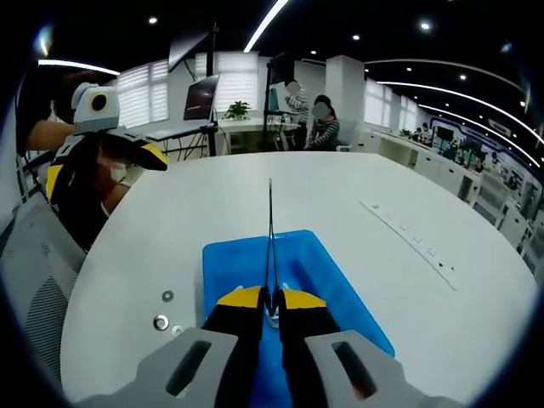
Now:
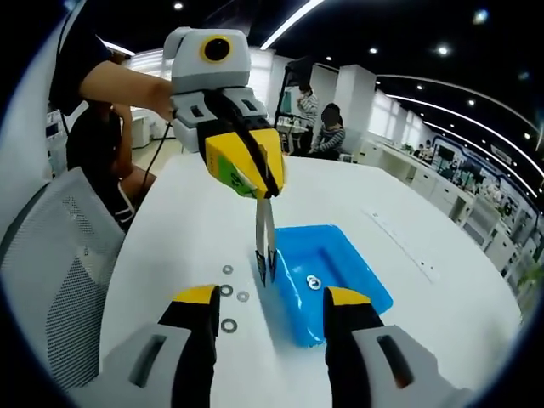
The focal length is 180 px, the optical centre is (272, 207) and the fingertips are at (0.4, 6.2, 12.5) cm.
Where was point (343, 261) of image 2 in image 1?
[317, 272]
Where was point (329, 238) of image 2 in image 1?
[301, 247]
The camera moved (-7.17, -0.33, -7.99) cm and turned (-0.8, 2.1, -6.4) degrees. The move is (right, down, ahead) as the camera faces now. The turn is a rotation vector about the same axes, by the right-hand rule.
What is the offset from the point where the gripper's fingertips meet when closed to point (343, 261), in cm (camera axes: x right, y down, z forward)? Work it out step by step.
Match in image 1: (317, 272)
Lens distortion: too large to triangulate
Estimated depth ≈ 25.6 cm
Right of the camera ≈ 11.0 cm
Down from the camera ≈ 8.4 cm
From the fingertips = (right, down, depth) - fingertips = (11.0, 8.4, 25.6) - (0.4, 6.2, 12.5) = (10.6, 2.2, 13.1) cm
Would closing now pinch that exact spot? no
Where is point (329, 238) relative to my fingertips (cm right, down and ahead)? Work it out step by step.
Match in image 1: (301, 247)
Lens distortion: small
Without the rotation = (301, 247) rotated by (0.8, -2.1, 6.4) degrees = (290, 247)
Disparity in x = 290 - 329 = -39 px
Pixels from centre = 290 - 272 = 18 px
Depth = (focal length × move right - pixels from centre × move ahead) / disparity = (180 × (-7.17) - 18 × (-7.99)) / (-39) = (-1290.6 - (-143.82)) / (-39) = -1146.78 / (-39) = 29.4 cm
Right of the camera ≈ 9.7 cm
Down from the camera ≈ 5.3 cm
From the fingertips = (right, down, depth) - fingertips = (9.7, 5.3, 29.4) - (0.4, 6.2, 12.5) = (9.3, -0.9, 16.9) cm
Would closing now pinch that exact spot? no
